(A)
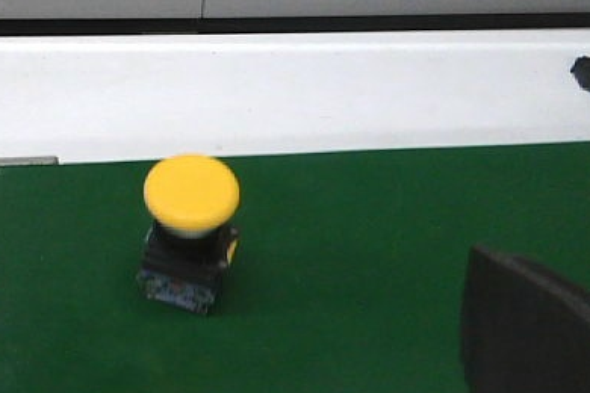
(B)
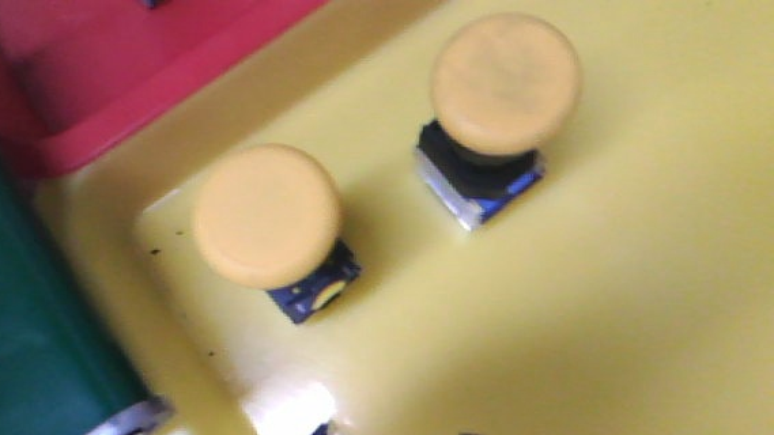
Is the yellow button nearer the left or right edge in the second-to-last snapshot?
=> Left.
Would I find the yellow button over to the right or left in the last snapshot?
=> Left.
